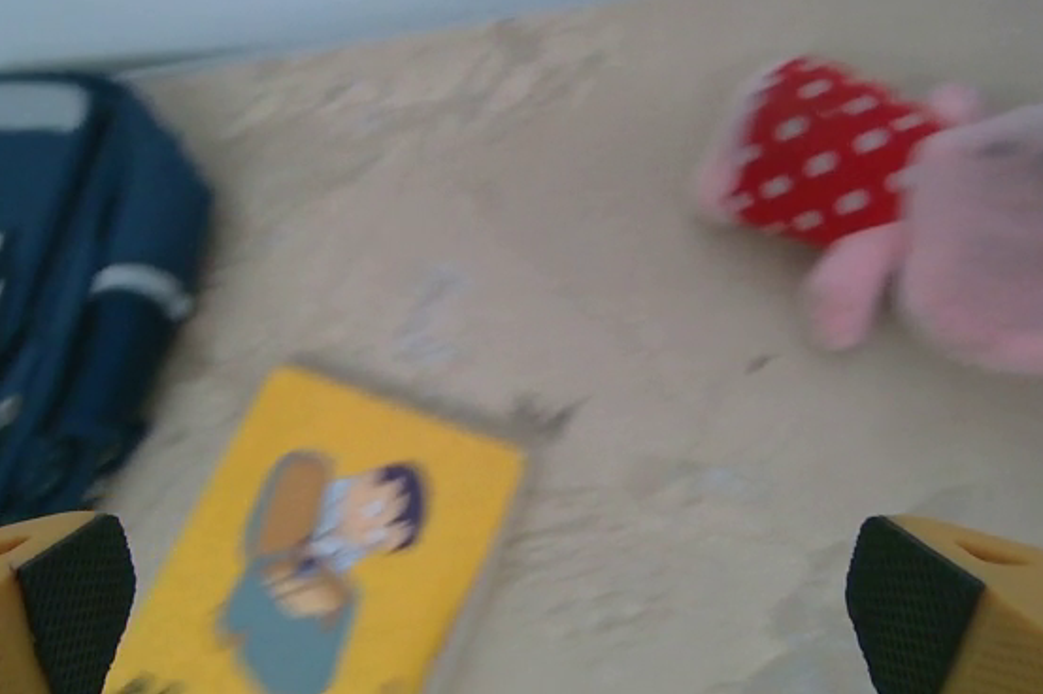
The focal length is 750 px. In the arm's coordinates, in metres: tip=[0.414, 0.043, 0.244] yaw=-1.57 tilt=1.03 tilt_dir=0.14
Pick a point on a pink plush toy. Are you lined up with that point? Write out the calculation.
Pink plush toy: pixel (900, 210)
Going straight down, the gripper lands at: (620, 674)
Gap right in the picture ≈ 0.128 m
Gap up in the picture ≈ 0.159 m
Picture right, in the arm's axes = (cos(yaw), sin(yaw)) = (cos(-1.57), sin(-1.57)) = (0.001, -1.000)
Picture up, in the arm's axes = (-sin(yaw), cos(yaw)) = (1.000, 0.001)
Move = gap right × picture right + gap up × picture up = 0.128 × (0.001, -1.000) + 0.159 × (1.000, 0.001) = (0.159, -0.128) m
New position = tip + move = (0.414, 0.043) + (0.159, -0.128) = (0.573, -0.085) m
Distance to move = √(0.159² + (-0.128)²) = 0.204 m
Lined up (within 0.02 m)? 0.204 ≥ 0.02, so no
